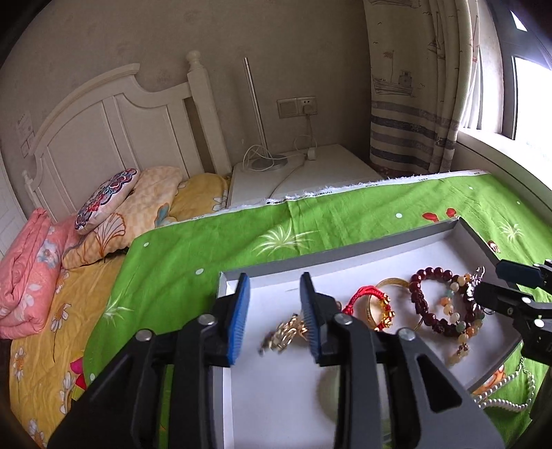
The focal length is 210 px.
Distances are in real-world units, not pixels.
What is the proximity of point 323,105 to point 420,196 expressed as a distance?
733 mm

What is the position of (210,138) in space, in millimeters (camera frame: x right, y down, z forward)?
(-275, -376, 820)

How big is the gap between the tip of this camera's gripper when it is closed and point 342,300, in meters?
0.086

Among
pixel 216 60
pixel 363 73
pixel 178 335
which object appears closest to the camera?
pixel 178 335

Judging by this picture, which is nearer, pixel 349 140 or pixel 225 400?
pixel 225 400

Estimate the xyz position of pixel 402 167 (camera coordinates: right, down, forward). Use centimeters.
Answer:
(45.7, -21.3, 64.3)

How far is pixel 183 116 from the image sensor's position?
75.1cm

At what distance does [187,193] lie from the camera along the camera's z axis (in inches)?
30.39

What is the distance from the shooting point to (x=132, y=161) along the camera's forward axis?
81.4 cm

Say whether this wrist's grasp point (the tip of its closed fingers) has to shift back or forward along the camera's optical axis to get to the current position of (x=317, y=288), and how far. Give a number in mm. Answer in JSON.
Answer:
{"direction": "forward", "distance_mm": 67}

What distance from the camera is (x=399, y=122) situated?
1.885ft

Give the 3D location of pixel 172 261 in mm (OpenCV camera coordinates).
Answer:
(-140, 47, 265)

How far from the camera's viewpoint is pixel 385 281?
0.580ft

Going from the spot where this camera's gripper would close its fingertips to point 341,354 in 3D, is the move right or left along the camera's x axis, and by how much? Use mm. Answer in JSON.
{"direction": "right", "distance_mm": 24}

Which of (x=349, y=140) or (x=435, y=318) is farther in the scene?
(x=349, y=140)

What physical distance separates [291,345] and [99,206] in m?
0.777

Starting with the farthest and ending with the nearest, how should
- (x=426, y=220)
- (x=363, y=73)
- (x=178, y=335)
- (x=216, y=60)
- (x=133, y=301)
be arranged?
(x=363, y=73)
(x=216, y=60)
(x=426, y=220)
(x=133, y=301)
(x=178, y=335)

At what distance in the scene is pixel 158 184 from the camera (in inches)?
29.10

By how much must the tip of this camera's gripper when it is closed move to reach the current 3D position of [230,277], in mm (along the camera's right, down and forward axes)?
(-43, 14, 71)

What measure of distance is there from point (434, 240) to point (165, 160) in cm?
100.1

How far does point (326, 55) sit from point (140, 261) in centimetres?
98.8

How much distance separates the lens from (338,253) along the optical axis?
19.9 centimetres

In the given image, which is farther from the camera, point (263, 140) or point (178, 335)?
point (263, 140)

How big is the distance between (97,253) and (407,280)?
85.3 cm

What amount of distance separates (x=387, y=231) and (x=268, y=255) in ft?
0.501

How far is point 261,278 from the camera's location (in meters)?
0.202

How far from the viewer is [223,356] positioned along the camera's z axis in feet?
0.208
